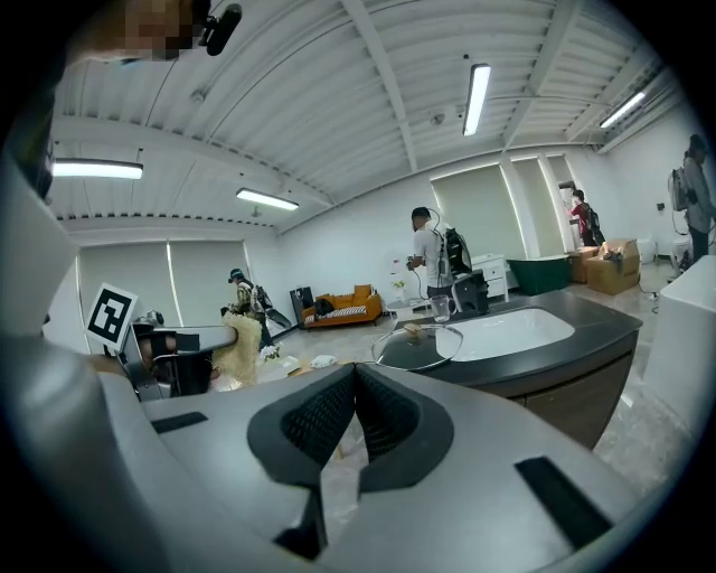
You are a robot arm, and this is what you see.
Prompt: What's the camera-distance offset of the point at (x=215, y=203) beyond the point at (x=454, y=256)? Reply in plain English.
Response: By about 1.00 m.

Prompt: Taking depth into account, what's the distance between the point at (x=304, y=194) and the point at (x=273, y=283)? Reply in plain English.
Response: approx 2.37 m

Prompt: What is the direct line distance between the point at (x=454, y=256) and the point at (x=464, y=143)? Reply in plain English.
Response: Just about 2.70 m.

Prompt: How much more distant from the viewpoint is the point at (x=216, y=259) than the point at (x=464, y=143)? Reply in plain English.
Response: by 0.80 m

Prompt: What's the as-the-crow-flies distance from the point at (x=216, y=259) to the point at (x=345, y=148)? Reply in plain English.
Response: I'd say 3.35 m.

